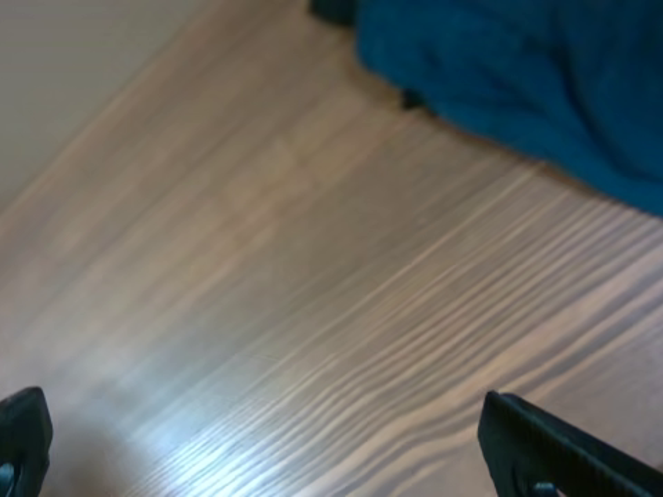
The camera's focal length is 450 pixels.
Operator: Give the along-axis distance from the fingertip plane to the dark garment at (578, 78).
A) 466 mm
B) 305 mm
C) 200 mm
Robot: B
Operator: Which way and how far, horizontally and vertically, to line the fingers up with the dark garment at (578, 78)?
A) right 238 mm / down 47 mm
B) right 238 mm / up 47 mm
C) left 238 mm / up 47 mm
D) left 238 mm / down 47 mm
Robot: B
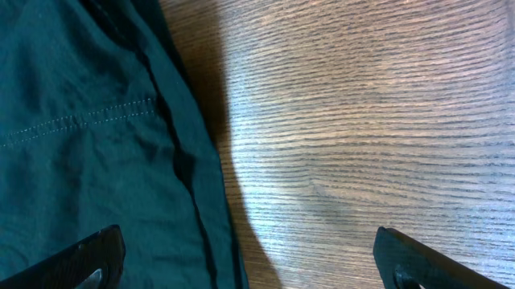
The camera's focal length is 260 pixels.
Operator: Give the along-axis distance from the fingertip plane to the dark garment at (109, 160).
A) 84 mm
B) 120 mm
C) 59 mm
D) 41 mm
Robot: A
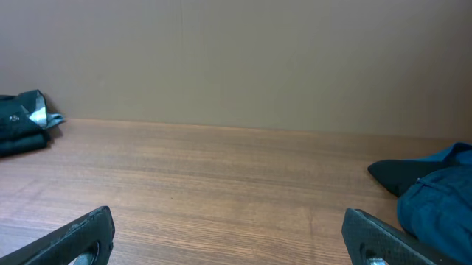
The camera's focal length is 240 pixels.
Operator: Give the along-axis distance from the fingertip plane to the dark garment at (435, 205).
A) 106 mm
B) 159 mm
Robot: B
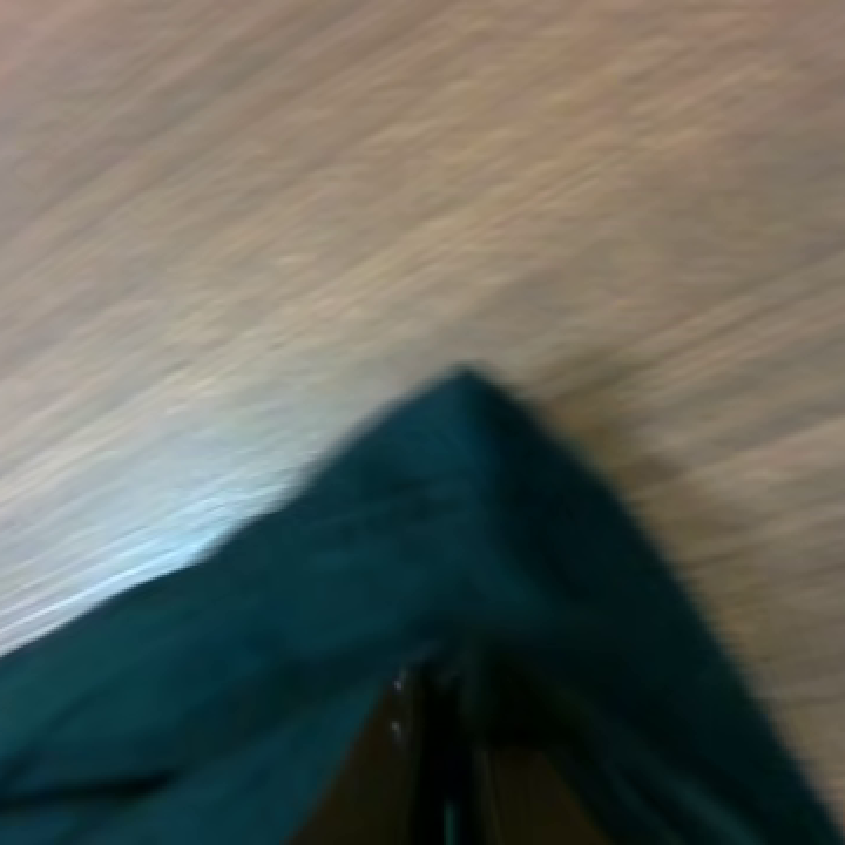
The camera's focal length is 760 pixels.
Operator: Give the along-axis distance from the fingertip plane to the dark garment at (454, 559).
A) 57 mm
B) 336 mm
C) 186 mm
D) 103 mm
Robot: A
